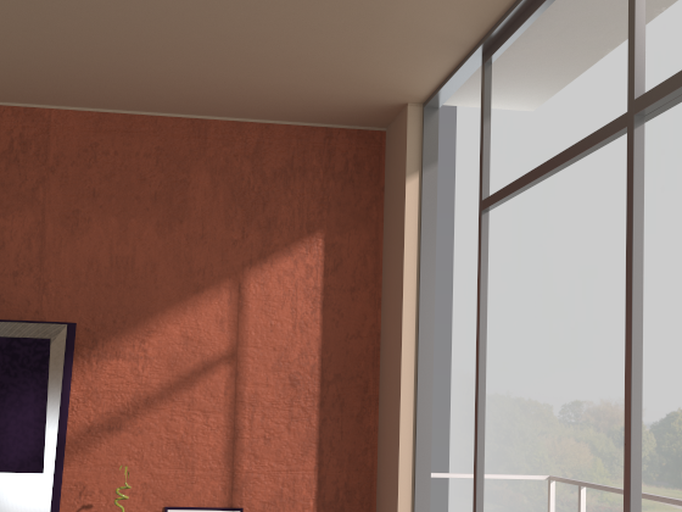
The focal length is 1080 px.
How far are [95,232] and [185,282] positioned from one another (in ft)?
1.98

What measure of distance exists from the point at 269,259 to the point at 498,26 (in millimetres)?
2246

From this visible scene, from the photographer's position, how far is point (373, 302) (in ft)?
21.6

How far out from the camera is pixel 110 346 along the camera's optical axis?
248 inches

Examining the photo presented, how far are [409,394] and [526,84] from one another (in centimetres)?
178

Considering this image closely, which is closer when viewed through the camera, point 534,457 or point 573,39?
point 573,39

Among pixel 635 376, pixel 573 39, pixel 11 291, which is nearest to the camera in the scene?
pixel 635 376

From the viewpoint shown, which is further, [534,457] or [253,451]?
[534,457]

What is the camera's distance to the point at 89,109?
6.46 m

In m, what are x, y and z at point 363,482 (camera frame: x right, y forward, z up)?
(0.14, 6.44, -1.36)

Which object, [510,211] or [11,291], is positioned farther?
[510,211]

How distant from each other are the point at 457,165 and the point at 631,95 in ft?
70.4

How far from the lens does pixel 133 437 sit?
624 cm

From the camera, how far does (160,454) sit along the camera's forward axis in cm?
626

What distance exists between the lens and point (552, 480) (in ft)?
19.8

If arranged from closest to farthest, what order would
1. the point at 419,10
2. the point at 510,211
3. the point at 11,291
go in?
the point at 419,10 → the point at 11,291 → the point at 510,211

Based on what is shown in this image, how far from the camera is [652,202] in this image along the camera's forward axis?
22.5 meters

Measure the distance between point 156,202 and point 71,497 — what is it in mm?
1801

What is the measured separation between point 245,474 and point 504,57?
2.80 m

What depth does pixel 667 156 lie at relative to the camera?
73.7 feet

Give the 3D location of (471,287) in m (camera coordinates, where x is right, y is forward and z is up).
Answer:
(2.92, 24.21, -0.70)

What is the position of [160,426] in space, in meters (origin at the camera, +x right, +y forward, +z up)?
(-1.06, 6.28, -1.00)

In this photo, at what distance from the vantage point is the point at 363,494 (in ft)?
21.1
